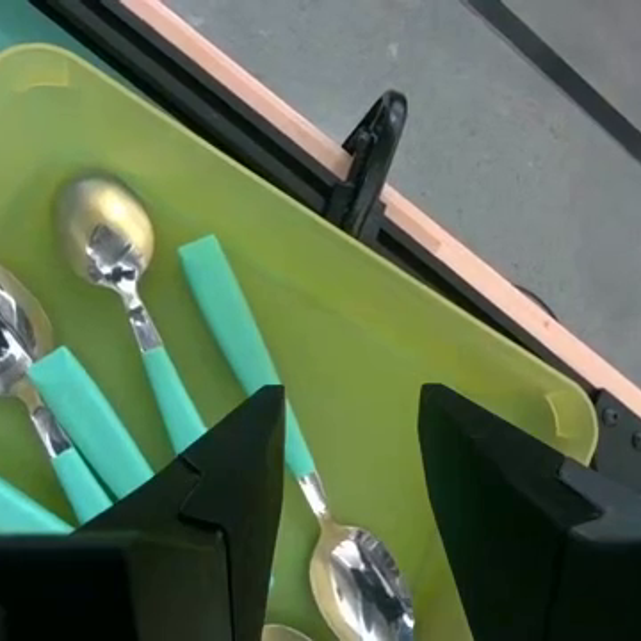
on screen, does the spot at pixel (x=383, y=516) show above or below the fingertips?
below

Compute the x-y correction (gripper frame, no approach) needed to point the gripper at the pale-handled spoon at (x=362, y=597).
right 10 millimetres, then down 131 millimetres

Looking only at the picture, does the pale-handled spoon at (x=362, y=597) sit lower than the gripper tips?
yes

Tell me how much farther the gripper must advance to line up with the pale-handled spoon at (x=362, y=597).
84 millimetres

